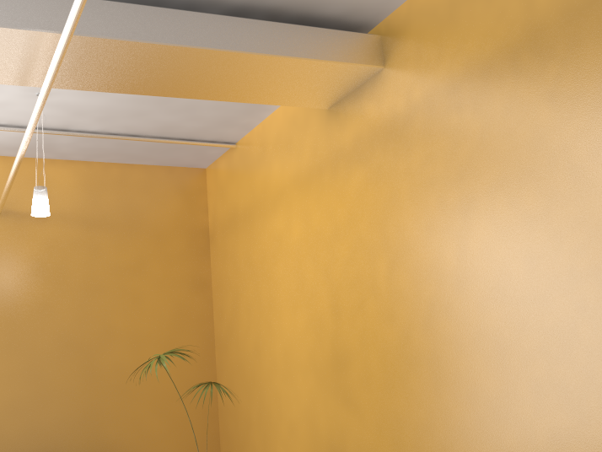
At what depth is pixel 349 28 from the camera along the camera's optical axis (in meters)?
6.46

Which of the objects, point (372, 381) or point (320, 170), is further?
point (320, 170)

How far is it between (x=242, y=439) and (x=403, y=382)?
3.48m

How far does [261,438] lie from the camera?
27.3ft

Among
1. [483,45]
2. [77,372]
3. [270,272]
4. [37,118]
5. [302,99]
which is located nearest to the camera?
[483,45]

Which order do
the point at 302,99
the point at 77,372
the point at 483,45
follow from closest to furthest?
the point at 483,45 → the point at 302,99 → the point at 77,372

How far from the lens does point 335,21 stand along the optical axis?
20.7 ft

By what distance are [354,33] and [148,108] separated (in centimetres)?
264

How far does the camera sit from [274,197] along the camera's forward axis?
8.21 m

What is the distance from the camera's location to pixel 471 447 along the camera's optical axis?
523cm

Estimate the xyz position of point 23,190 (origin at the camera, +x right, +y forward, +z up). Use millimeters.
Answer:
(-3410, 9023, 440)

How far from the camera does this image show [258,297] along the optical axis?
27.9 ft

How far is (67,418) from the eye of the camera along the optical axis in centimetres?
869

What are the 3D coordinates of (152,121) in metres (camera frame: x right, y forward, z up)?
(-1.66, 8.27, 1.16)

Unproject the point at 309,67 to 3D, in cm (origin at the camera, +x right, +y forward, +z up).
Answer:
(7, 614, 130)

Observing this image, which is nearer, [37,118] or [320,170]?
[37,118]

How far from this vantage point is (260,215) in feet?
28.0

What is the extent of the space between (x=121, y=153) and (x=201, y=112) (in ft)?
5.43

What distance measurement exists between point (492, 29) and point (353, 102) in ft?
5.97

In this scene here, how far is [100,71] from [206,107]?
227 centimetres

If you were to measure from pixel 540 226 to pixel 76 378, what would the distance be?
242 inches

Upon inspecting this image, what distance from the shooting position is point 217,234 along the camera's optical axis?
976 centimetres

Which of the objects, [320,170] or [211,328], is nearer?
[320,170]
